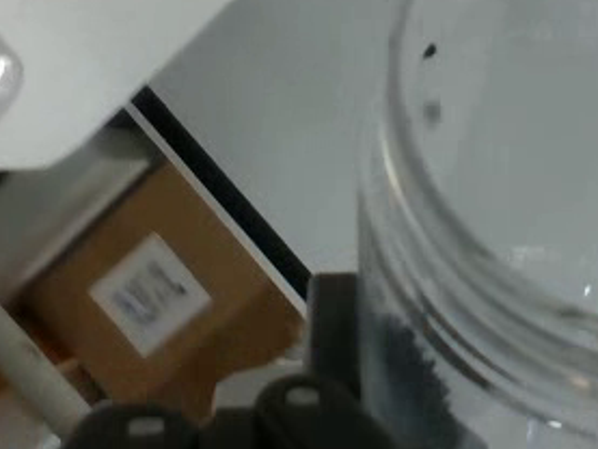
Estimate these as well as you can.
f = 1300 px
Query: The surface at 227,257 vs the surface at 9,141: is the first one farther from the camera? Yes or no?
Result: Yes
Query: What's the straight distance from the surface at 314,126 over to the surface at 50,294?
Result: 44.0 cm
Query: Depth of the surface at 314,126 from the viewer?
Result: 110.6 cm
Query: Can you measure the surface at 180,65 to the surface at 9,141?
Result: 36.0 cm
